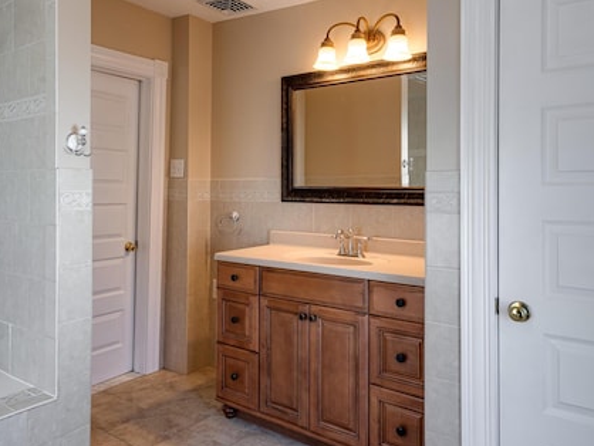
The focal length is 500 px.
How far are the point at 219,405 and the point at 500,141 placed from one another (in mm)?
2135

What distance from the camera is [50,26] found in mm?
1659

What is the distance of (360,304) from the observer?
7.50ft

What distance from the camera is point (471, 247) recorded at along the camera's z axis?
5.88ft

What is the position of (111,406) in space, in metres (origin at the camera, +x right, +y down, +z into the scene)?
(-1.08, 1.07, 2.83)

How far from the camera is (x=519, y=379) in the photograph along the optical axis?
5.76 feet

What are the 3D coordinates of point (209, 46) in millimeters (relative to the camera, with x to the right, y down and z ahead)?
(-618, -1242, 3390)

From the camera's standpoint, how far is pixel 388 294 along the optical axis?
87.1 inches

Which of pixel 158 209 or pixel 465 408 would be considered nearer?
pixel 465 408

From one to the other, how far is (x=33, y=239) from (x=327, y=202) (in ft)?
5.52

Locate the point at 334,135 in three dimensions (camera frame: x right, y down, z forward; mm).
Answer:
(212, -517, 2942)

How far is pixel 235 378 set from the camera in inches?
107

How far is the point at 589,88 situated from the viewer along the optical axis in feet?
5.30

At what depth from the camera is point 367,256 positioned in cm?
276

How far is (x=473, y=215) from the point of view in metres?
1.78

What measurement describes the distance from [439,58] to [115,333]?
2.58m

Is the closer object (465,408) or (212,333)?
(465,408)

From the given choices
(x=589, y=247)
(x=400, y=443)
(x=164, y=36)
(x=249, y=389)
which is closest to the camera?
(x=589, y=247)

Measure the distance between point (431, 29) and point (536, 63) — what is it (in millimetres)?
379

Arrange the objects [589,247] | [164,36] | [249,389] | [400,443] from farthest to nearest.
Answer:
[164,36] → [249,389] → [400,443] → [589,247]

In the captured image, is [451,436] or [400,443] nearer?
[451,436]

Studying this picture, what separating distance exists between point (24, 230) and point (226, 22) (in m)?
2.18

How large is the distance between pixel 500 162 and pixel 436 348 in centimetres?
70
